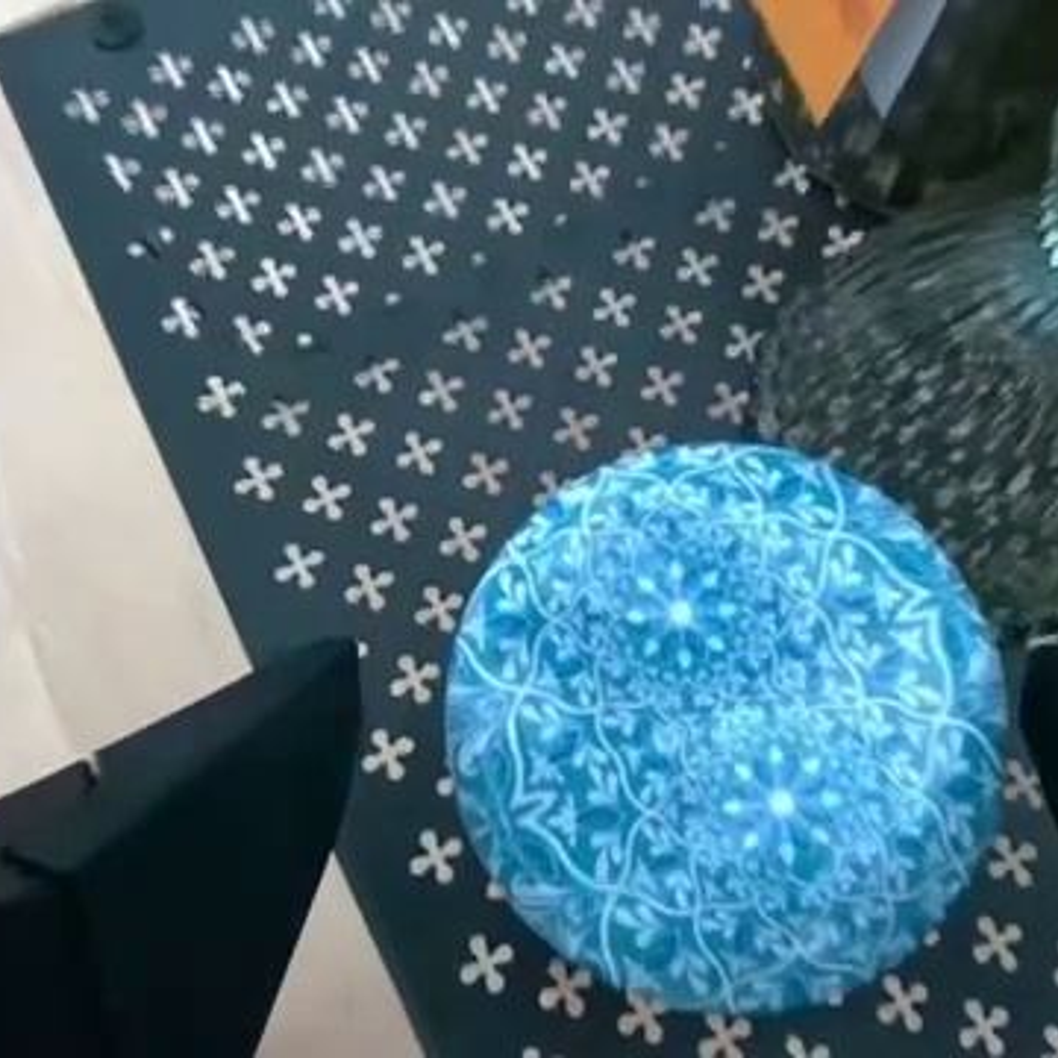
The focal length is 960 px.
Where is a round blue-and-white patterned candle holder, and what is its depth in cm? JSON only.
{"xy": [724, 677], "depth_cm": 10.4}
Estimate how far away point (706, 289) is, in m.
0.162
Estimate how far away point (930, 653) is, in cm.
10.4
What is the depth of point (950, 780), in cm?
10.0
